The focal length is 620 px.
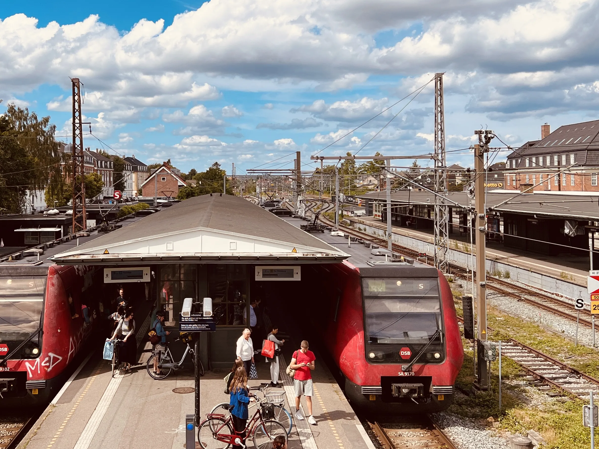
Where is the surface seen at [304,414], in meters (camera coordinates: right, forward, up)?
(0.05, 12.26, -3.63)

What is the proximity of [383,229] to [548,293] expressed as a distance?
123 feet

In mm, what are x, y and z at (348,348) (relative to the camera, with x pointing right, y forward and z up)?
(951, 12921, -2498)

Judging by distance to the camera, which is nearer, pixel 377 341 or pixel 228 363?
pixel 377 341

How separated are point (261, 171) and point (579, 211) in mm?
17978

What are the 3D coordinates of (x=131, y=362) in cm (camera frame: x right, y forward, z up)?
(-408, 1495, -334)

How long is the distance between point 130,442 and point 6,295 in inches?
166

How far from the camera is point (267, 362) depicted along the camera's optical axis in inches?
618

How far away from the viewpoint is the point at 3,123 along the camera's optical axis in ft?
163

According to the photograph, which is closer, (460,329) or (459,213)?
(460,329)

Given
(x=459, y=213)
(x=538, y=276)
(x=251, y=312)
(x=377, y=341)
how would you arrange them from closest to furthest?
(x=377, y=341) → (x=251, y=312) → (x=538, y=276) → (x=459, y=213)

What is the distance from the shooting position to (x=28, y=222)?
38657 mm

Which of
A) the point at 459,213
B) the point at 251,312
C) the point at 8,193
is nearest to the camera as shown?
the point at 251,312

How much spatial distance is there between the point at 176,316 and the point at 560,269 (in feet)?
90.2

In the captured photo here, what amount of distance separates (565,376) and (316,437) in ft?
30.0

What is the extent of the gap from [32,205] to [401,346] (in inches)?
1995

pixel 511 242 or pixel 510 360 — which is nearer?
pixel 510 360

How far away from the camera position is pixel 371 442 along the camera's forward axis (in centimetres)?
1130

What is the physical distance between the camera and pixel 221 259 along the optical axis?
13.0 metres

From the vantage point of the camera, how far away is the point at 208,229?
12933 millimetres

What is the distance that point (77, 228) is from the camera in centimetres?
3581

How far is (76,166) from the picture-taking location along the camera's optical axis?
3401 cm

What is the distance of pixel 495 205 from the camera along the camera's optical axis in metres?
43.8
